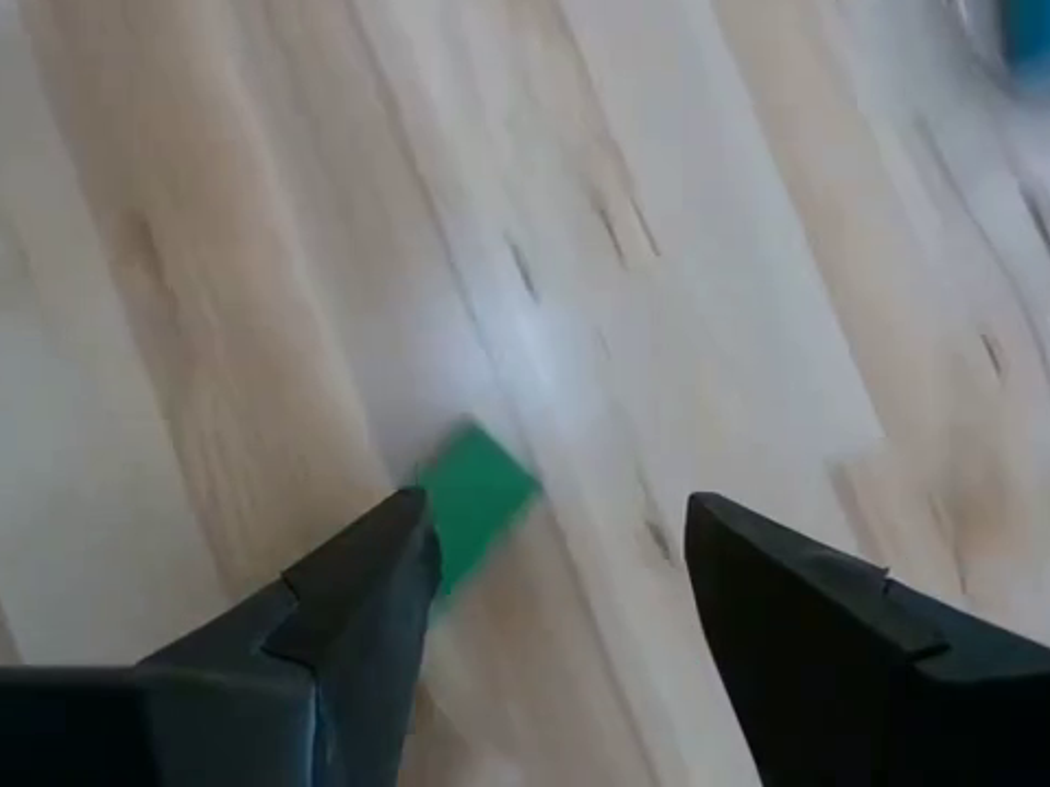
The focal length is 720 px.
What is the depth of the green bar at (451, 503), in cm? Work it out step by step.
Actual span ≈ 2.3 cm
Edges: (418, 472), (495, 543)
Span in pixels = sqrt((495 - 418)^2 + (543 - 472)^2) = 105 px
Depth = focal length * actual span / span in pixels = 720 * 2.3 / 105 = 15.8 cm
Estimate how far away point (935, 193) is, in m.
0.209
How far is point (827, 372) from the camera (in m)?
0.196
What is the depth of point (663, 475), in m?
0.183
